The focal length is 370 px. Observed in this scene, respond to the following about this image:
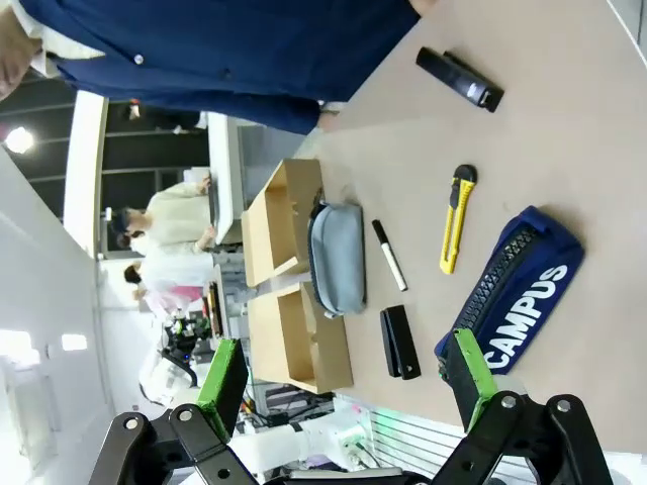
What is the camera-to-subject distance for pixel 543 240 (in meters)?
0.280

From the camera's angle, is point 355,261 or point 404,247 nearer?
point 404,247

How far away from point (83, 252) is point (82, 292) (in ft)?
2.306

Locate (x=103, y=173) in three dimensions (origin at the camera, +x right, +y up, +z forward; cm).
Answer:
(-390.2, 135.3, 567.4)

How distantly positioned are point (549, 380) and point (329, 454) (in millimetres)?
808

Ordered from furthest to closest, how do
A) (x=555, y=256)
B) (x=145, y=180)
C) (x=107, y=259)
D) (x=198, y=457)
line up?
1. (x=145, y=180)
2. (x=107, y=259)
3. (x=555, y=256)
4. (x=198, y=457)

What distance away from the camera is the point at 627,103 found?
0.762ft

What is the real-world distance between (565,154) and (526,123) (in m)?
0.062

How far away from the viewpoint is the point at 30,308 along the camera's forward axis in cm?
260.0

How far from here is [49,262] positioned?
3275mm

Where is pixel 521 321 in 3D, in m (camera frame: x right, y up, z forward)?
(0.208, -0.076, 0.345)

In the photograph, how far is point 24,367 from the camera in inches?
86.28

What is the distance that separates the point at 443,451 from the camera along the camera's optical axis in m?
0.686

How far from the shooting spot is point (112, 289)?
206.01 inches

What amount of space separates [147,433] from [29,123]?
7863mm

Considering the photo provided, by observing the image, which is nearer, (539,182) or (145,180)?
(539,182)

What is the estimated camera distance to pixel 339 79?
658 millimetres

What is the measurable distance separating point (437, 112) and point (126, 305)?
5.914 metres

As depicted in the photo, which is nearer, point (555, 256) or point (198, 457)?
point (198, 457)

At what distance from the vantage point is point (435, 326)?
519 millimetres

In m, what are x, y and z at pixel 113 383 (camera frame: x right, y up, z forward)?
(-3.234, -2.071, 4.810)

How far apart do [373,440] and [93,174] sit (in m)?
6.404

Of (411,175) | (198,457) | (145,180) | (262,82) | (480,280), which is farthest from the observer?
(145,180)
